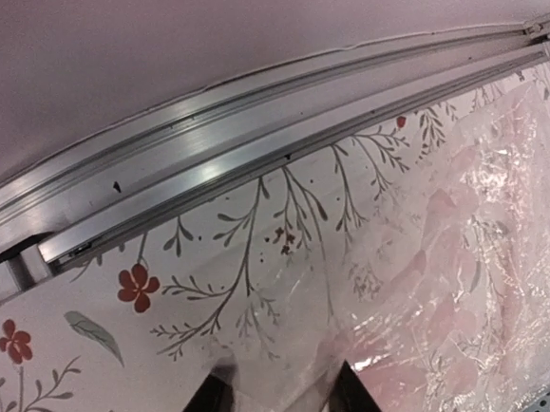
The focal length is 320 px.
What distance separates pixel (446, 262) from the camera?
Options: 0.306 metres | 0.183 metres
0.183 metres
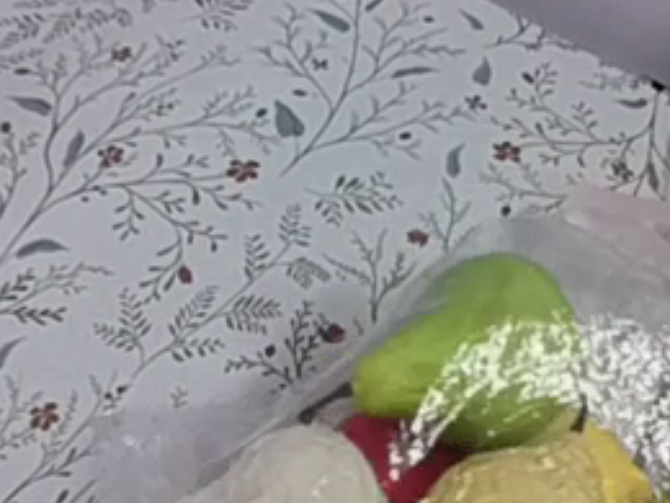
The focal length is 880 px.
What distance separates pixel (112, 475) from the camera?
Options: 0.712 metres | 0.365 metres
0.365 metres
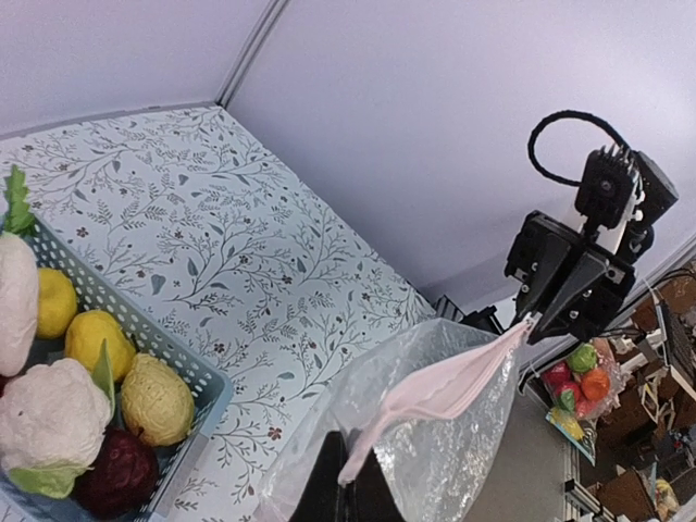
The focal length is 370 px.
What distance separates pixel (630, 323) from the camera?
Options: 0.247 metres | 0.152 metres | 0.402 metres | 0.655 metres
0.655 metres
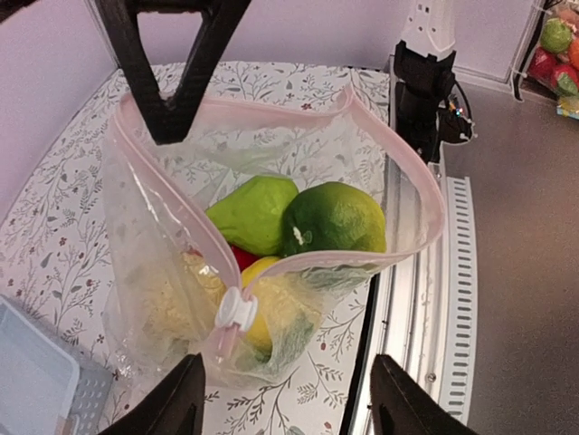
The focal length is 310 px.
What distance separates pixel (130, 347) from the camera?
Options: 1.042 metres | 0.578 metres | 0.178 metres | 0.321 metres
0.321 metres
